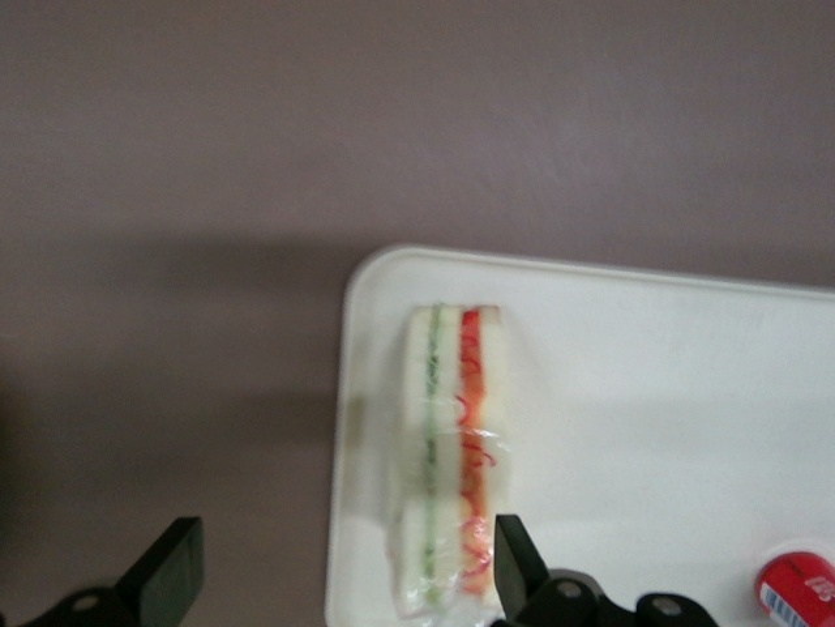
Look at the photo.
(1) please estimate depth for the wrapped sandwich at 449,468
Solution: Around 227 mm.
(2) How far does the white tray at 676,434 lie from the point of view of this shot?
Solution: That's 294 mm.
